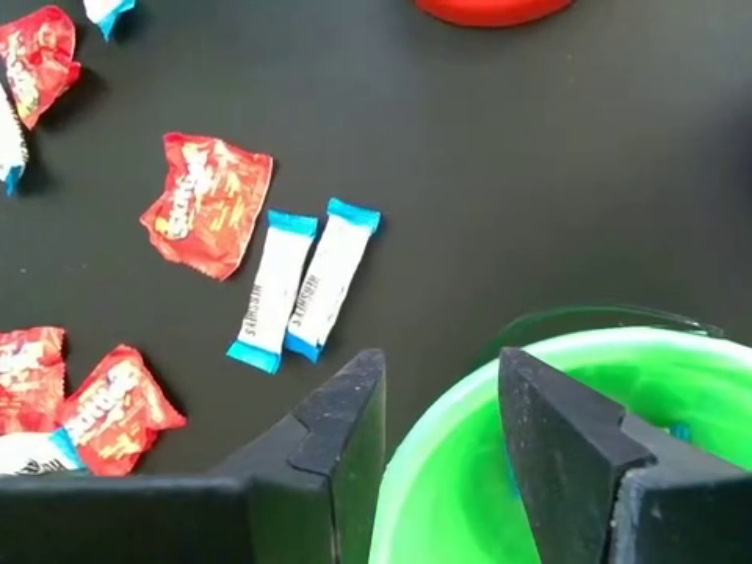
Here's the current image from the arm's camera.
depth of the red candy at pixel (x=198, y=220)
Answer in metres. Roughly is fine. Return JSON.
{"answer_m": 0.32}

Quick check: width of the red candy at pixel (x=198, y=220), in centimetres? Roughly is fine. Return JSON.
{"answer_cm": 6}

